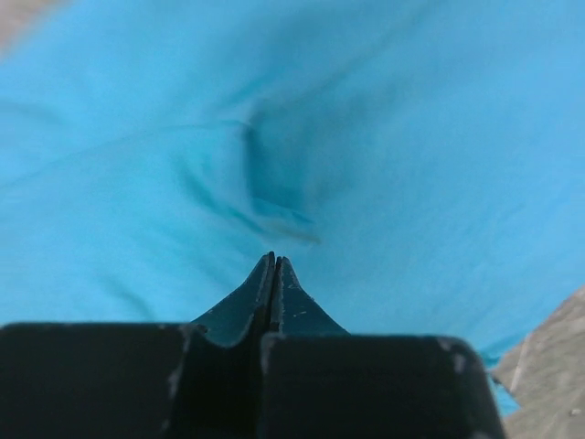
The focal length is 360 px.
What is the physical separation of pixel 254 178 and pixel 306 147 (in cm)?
3.1

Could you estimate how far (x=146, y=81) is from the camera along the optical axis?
0.521 ft

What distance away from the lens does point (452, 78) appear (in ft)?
0.62

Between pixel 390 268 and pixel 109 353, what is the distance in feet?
0.67

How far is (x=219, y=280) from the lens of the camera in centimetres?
20.0

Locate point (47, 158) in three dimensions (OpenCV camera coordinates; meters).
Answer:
(-0.109, -0.028, 0.159)

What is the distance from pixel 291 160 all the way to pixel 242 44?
59 millimetres

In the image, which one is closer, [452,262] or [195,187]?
[195,187]

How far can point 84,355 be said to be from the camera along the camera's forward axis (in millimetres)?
32

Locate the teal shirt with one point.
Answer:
(411,137)

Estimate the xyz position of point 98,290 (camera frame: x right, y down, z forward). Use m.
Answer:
(-0.101, 0.036, 0.186)

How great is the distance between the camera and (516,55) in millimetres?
194

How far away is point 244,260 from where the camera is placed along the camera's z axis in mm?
199

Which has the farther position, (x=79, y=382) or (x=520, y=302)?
(x=520, y=302)

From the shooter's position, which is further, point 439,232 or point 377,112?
point 439,232

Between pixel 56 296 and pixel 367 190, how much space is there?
17.4 centimetres

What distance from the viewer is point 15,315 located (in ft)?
0.59

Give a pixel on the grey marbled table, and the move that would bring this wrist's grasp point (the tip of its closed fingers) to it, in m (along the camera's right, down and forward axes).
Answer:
(548, 367), offset (0.218, 0.102, 0.141)

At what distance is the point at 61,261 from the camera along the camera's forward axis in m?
0.18
